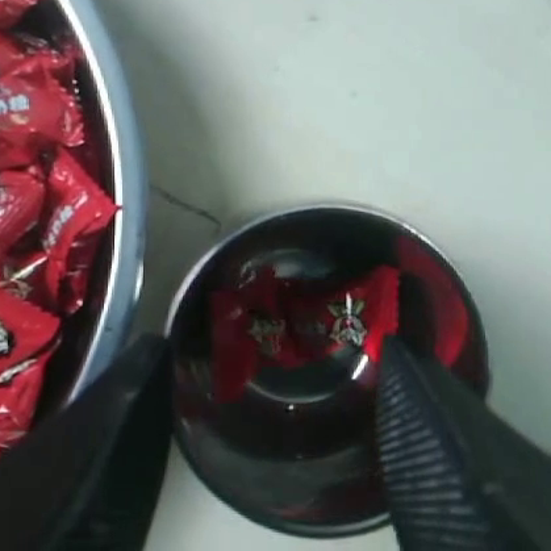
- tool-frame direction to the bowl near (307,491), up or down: Down.
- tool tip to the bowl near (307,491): 0.04 m.
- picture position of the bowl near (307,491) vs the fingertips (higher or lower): Lower.
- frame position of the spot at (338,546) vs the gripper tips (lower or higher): Lower.
